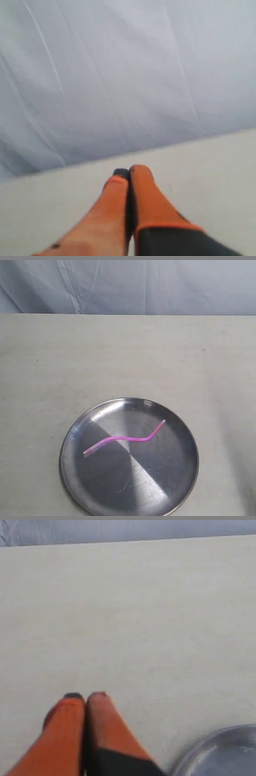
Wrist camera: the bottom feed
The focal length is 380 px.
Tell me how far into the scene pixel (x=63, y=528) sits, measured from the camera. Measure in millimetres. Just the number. 730
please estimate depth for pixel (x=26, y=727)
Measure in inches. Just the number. 15.5
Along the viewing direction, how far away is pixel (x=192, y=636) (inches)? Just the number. 21.1
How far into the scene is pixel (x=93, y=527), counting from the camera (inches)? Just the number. 29.4
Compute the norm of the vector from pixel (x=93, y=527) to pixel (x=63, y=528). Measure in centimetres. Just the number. 6.0
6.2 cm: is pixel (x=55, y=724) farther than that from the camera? Yes
